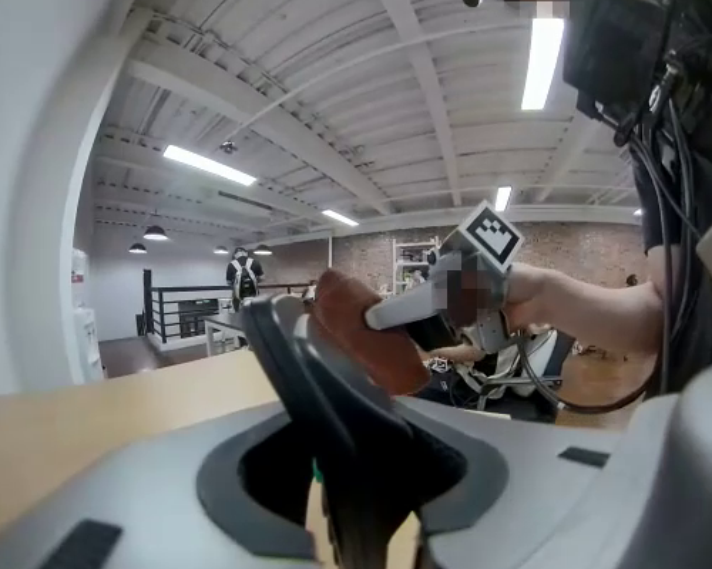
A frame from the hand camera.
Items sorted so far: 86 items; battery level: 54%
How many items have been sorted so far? 86 items
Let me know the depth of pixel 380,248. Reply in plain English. The camera is 4.88 m from pixel 380,248.
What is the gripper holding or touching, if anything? It is touching a flat reddish-brown item that looks like cloth or leather.
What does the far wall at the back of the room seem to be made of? Brick
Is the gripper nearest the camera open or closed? Its dark fingers look mostly closed, with something reddish-brown against them.
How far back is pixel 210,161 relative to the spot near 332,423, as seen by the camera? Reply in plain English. That's about 1.81 m.
